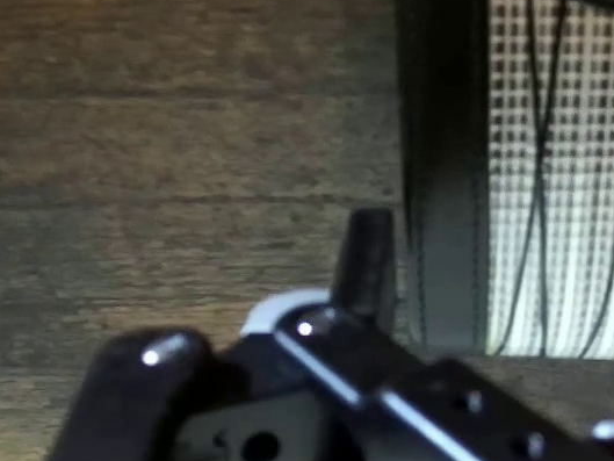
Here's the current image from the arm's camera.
> Figure out whether the spot at pixel (527,37) or the spot at pixel (56,134) is nearer the camera. Tell me briefly.
Looks like the spot at pixel (527,37).
> Depth estimate for the spot at pixel (193,150), please. Tell me briefly.
It's 20.8cm away.
> How far are the spot at pixel (181,42) and the spot at pixel (527,37) from each other? Tell me briefly.
Roughly 8.1cm in a straight line.
> Which of the two, the spot at pixel (598,454) or the spot at pixel (33,172), is further from the camera? Tell me briefly.
The spot at pixel (33,172), I'd say.
> Q: distance between the spot at pixel (598,454) and the spot at pixel (56,134)? Tell me briefly.
16.6cm
> Depth to the spot at pixel (181,42), please. Tell me briefly.
19.5cm, roughly.
> Please tell me the depth of the spot at pixel (114,193) as seen from the camera. Tell me briefly.
It's 21.9cm away.
> distance the spot at pixel (33,172) and the spot at pixel (193,150)
Tell me briefly.
It comes to 4.1cm.
